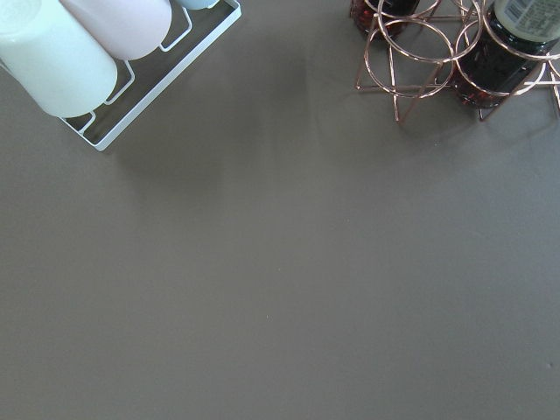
Could you estimate how far the spot at pixel (31, 109) is from the camera? Roughly is fine. Reply in plain English.
Answer:
The camera is 17 inches from the spot at pixel (31, 109).
How far away from the viewer does the spot at pixel (274, 19) sit? Roughly is fine. Reply in plain English.
Answer:
That's 18 inches.
Work out how far the spot at pixel (548, 73) is from the camera's viewpoint. Roughly is fine. Reply in plain English.
Answer:
Approximately 17 inches.
Depth of the spot at pixel (225, 118) from the viewer? Roughly is fine. Reply in plain English.
Answer:
17 inches or so.
From the camera, how far is the spot at pixel (533, 146)? Roughly is fine. Reply in plain English.
Answer:
Looks like 16 inches.
At what distance from the camera does the spot at pixel (410, 256) appear? Roughly is fine. Reply in plain English.
Answer:
About 16 inches from the camera.
So how far away from us is the spot at pixel (93, 177) in this picture? Roughly is fine. Reply in plain English.
Answer:
Roughly 17 inches from the viewpoint.
